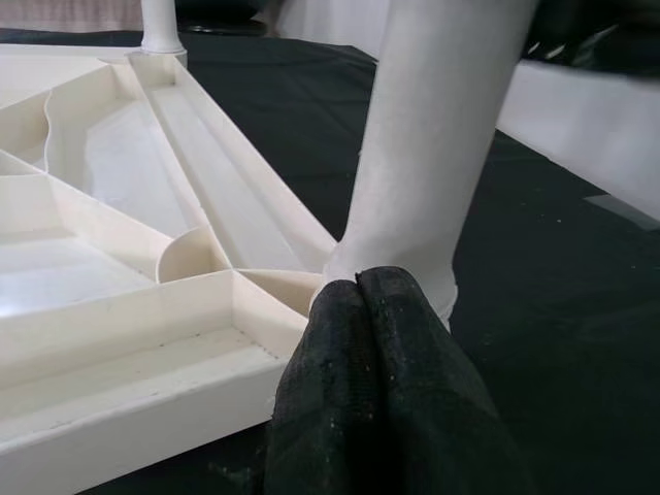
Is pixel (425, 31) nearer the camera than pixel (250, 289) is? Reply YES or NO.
YES
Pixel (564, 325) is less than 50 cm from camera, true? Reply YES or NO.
YES
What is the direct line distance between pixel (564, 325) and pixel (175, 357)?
20 cm
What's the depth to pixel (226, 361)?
16 cm
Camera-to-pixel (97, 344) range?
15 cm
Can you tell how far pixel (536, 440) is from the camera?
17 cm
